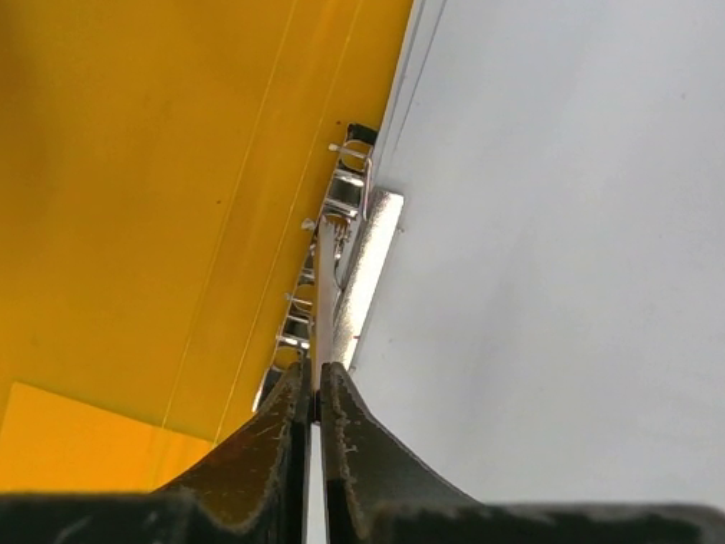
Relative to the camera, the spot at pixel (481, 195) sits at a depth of 7.9 inches.
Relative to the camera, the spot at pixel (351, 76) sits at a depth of 7.6 inches.
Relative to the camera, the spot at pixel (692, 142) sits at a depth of 8.0 inches.
